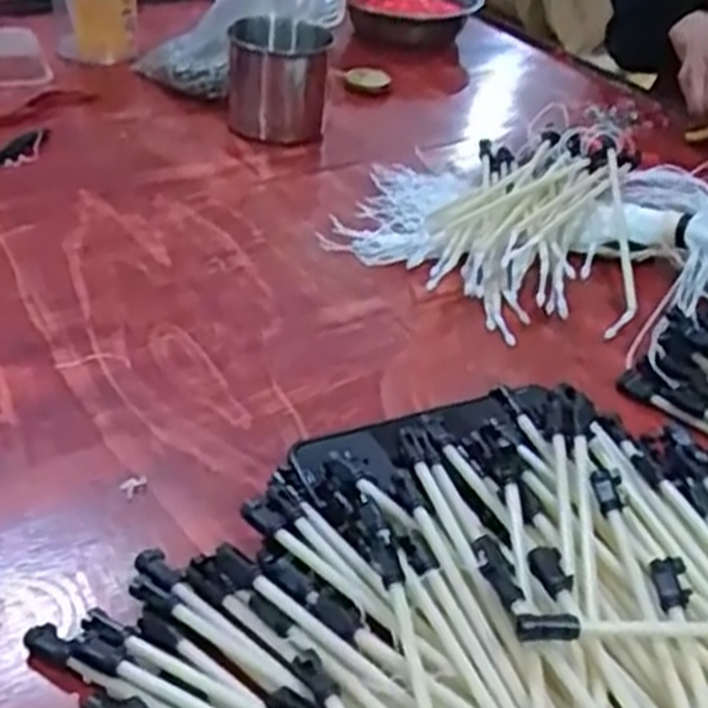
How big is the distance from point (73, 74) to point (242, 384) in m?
0.56

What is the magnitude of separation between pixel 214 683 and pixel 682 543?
0.22m

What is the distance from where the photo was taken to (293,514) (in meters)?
0.46

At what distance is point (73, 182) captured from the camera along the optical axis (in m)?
0.80

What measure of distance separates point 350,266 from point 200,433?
214 millimetres

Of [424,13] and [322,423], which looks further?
[424,13]

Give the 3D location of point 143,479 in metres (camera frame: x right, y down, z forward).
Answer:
(-0.106, 0.063, 0.496)

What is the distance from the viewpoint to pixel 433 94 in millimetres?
1088

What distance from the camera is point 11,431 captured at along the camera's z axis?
1.740 feet

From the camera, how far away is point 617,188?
2.538 feet

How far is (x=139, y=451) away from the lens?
0.52 metres

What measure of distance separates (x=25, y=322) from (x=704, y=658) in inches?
17.26

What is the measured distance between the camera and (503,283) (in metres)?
0.67

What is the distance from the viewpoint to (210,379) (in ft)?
1.88

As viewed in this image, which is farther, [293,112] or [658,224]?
[293,112]

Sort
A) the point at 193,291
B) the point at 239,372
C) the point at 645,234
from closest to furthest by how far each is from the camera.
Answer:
the point at 239,372
the point at 193,291
the point at 645,234

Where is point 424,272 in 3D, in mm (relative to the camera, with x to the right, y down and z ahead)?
(50, -58, 687)

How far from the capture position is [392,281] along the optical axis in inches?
27.22

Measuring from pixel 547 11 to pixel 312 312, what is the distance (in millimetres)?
1279

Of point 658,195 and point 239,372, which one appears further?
point 658,195

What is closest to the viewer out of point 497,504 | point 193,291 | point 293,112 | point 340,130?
point 497,504

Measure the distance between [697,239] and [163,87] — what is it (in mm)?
536

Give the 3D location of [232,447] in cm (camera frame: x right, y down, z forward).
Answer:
(-6.6, 5.1, 53.5)
